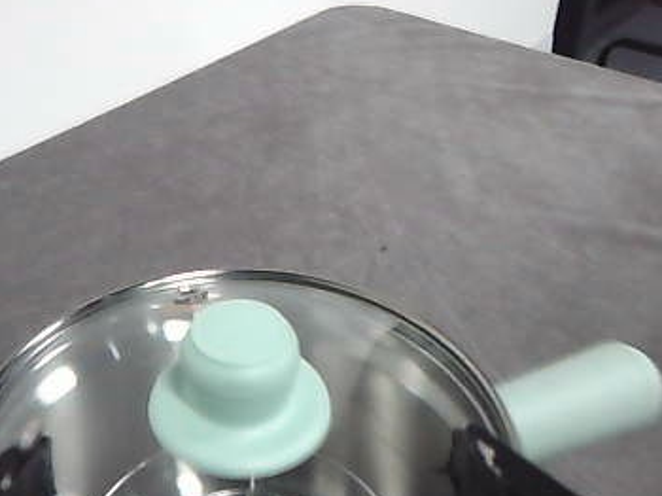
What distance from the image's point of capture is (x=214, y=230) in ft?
1.91

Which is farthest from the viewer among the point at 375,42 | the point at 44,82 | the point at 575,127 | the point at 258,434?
the point at 375,42

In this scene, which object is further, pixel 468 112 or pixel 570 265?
pixel 468 112

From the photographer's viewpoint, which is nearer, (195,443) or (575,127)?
(195,443)

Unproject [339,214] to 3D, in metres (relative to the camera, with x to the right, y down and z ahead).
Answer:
(0.006, -0.023, 0.607)

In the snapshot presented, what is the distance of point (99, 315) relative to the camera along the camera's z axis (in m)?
0.29

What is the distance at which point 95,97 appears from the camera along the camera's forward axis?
0.71m

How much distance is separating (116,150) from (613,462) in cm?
42.2

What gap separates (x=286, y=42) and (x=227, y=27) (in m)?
0.07

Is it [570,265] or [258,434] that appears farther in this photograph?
[570,265]

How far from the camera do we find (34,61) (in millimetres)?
643

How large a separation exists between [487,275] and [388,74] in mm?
308

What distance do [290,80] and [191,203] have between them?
0.734 ft

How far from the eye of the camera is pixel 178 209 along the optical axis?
1.977 feet

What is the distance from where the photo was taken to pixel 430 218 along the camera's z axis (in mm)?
609

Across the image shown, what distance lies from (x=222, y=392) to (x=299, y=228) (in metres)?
0.38

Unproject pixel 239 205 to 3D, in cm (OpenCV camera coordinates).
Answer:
(-6.5, -3.0, 61.0)

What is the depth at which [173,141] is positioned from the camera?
2.243 feet

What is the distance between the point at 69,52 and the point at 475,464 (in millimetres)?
629

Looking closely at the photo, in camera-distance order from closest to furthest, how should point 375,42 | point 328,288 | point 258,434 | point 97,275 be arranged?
point 258,434
point 328,288
point 97,275
point 375,42

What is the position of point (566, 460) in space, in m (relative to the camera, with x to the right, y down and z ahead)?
(0.116, 0.106, 0.440)

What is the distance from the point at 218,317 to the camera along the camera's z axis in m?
0.23

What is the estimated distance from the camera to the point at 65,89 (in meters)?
0.68
